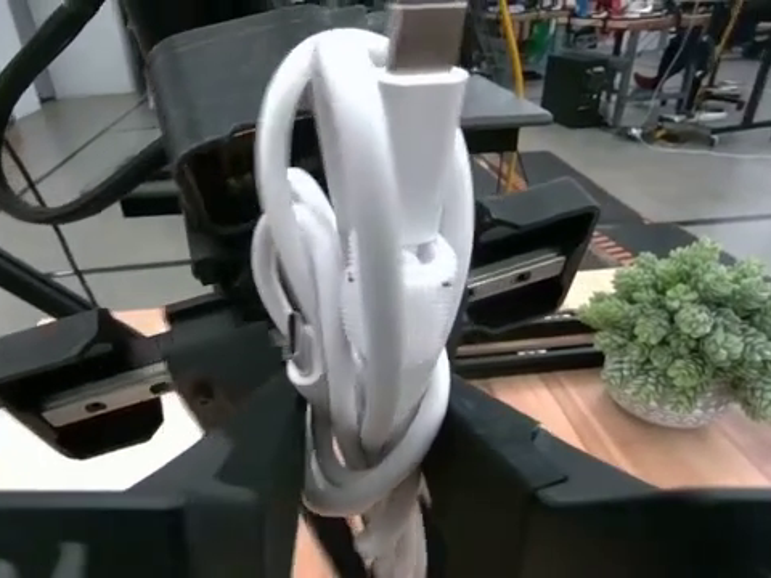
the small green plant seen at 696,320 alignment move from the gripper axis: right: 24.9 cm, down: 8.6 cm
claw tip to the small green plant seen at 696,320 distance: 34.8 cm
